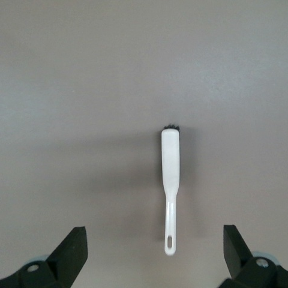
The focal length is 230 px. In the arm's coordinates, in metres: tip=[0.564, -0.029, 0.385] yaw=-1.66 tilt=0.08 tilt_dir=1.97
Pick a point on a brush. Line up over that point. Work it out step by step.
Brush: at (170, 185)
Where the gripper would land: (175, 146)
Gap right in the image ≈ -0.013 m
Gap up in the image ≈ -0.091 m
Image right, in the arm's axes = (cos(yaw), sin(yaw)) = (cos(-1.66), sin(-1.66)) = (-0.089, -0.996)
Image up, in the arm's axes = (-sin(yaw), cos(yaw)) = (0.996, -0.089)
Move = gap right · image right + gap up · image up = -0.013 · (-0.089, -0.996) + (-0.091) · (0.996, -0.089) = (-0.089, 0.021) m
Goal = tip + move = (0.564, -0.029) + (-0.089, 0.021) = (0.475, -0.008) m
Length of the move = √((-0.089)² + 0.021²) = 0.091 m
Lined up before moving (within 0.02 m)? 0.091 ≥ 0.02, so no
